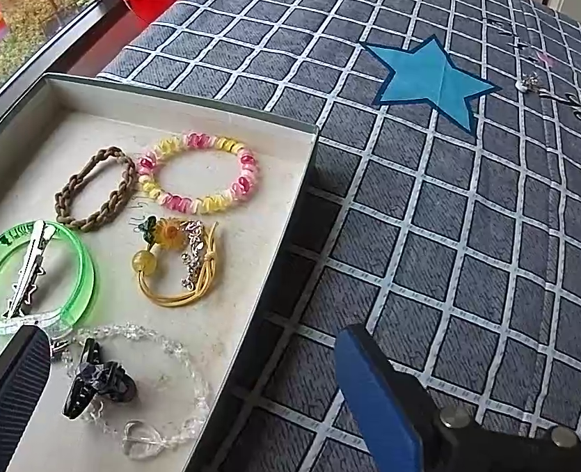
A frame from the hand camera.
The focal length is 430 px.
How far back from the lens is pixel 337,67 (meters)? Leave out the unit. 0.334
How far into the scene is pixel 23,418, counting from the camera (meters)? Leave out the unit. 0.081
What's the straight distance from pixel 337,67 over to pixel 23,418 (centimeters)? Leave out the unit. 32.9
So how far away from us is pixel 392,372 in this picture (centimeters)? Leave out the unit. 9.8
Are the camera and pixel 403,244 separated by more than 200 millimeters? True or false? true
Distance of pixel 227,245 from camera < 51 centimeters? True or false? true
